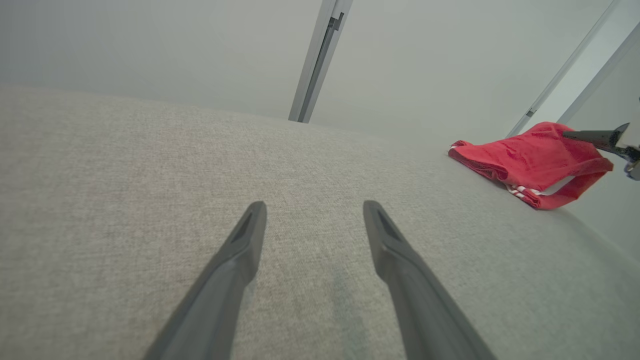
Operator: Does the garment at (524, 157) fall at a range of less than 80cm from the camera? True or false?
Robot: true
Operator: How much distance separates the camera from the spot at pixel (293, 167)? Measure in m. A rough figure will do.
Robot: about 0.20m
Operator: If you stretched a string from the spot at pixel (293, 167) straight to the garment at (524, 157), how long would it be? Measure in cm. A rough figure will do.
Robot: about 41cm
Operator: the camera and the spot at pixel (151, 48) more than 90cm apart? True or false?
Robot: false
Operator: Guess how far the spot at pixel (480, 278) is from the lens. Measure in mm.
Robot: about 163mm
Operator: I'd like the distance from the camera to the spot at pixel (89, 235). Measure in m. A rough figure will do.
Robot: about 0.10m
